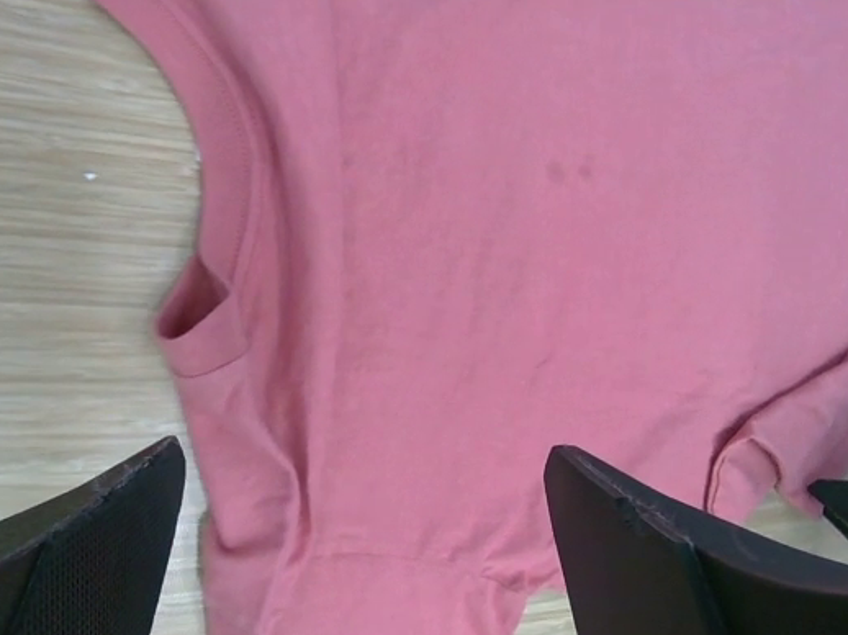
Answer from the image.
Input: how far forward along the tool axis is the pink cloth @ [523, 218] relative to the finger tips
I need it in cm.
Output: 21.8
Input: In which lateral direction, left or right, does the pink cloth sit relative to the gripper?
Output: right
